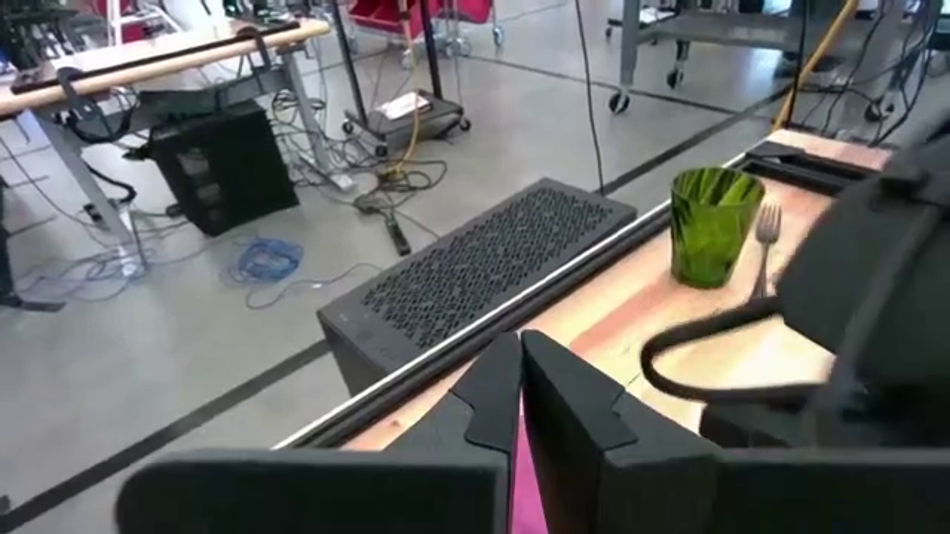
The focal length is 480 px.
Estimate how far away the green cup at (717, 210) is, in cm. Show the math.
Real size ≈ 13.2 cm
Edge pixels: (717, 168), (717, 287)
Apparent size = 287 − 168 = 119 px
Depth = focal length × real size / apparent size = 480 × 13.2 / 119 = 53.2 cm
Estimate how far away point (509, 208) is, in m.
1.03
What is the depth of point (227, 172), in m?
2.21
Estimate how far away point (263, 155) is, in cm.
226.6
